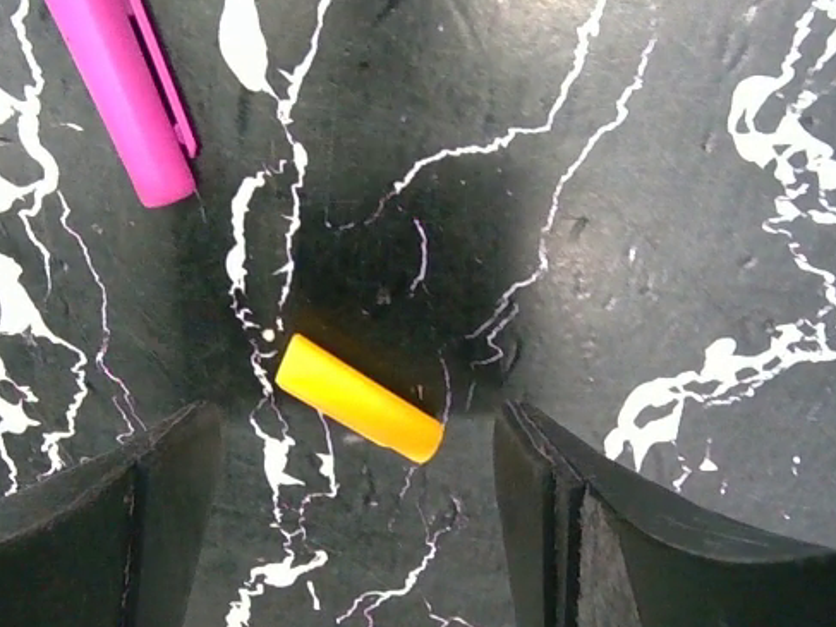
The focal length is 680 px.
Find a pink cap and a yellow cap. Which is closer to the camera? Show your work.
Pink cap: at (100, 12), depth ≈ 11.3 cm
Yellow cap: at (320, 380), depth ≈ 14.9 cm
Comparison: 11.3 < 14.9
Closer: pink cap
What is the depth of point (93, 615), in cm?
8.1
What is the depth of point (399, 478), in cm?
17.2
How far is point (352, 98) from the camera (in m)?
0.129
